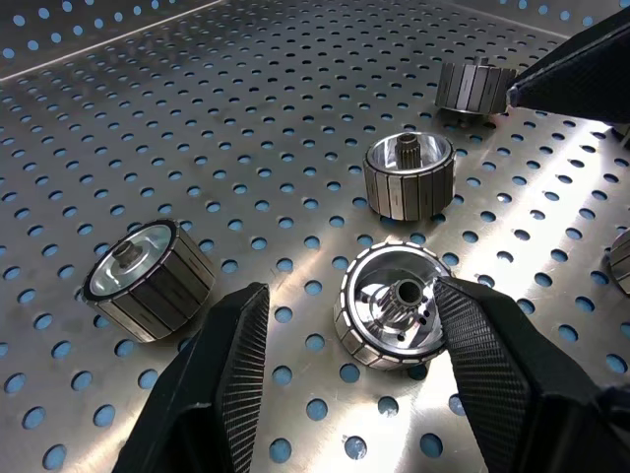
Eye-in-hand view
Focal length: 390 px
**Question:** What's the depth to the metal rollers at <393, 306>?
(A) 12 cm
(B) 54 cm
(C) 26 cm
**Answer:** A

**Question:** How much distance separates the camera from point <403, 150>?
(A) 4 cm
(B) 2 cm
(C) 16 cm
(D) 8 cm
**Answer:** C

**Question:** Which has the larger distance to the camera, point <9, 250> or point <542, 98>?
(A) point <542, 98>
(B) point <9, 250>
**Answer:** B

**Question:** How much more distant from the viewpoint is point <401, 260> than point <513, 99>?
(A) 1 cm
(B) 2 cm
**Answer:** B

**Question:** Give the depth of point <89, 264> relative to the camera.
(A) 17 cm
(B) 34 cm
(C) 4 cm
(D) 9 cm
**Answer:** A

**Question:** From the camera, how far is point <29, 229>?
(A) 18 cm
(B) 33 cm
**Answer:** A

